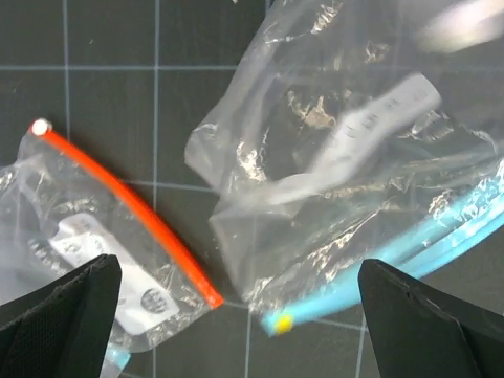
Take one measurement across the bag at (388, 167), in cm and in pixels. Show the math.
Real span ≈ 23.7 cm
Endpoints: (271, 8), (454, 257)
Apparent span = √((454 − 271)² + (257 − 8)²) = 309 px
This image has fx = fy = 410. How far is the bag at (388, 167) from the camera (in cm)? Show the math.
Distance from the camera = focal length × real span / apparent span = 410 × 23.7 / 309 = 31.4 cm
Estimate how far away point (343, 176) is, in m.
0.34
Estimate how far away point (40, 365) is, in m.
0.09
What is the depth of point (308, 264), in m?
0.36
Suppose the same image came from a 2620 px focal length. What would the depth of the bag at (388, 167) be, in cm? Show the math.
Distance from the camera = focal length × real span / apparent span = 2620 × 23.7 / 309 = 201.0 cm
